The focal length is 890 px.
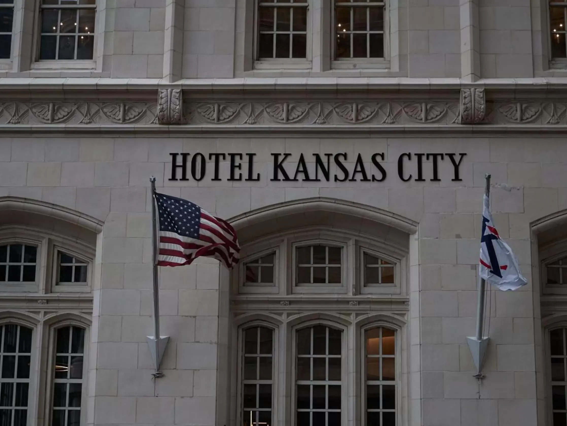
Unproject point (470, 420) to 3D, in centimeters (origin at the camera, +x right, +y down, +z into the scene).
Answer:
(273, 303, 1294)

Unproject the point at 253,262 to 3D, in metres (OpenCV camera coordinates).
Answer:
(-0.49, 0.81, 14.44)

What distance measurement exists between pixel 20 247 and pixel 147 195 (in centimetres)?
239

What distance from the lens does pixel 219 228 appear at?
12872mm

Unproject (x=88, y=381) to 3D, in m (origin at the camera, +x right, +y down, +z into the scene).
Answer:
(-3.04, 2.63, 13.97)

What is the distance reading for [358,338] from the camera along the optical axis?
14.0 metres

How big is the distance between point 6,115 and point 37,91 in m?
0.67

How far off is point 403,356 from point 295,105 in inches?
170

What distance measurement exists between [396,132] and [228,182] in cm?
277

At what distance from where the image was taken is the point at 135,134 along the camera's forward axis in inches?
562

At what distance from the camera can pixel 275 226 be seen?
46.8 ft

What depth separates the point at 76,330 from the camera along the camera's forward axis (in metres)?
14.4

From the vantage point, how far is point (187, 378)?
13.3 metres

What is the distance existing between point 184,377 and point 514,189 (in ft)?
19.1

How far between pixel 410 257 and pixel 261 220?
7.89 feet

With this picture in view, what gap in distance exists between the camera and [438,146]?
1398 cm

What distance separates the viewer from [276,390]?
13.9 meters

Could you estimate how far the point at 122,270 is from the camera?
13749mm
